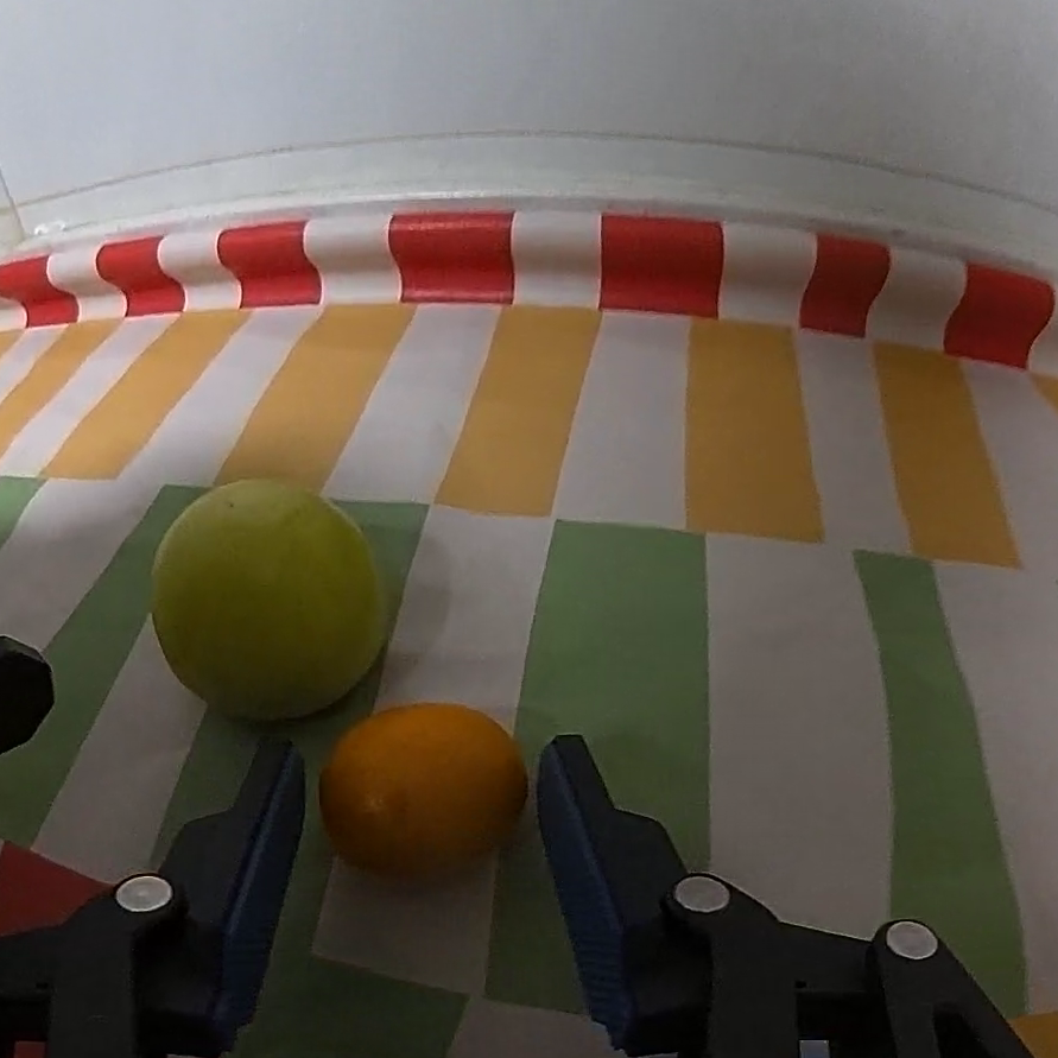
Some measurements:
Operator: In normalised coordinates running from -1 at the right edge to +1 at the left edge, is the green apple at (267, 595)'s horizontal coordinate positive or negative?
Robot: positive
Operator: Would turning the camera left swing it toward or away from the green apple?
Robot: toward
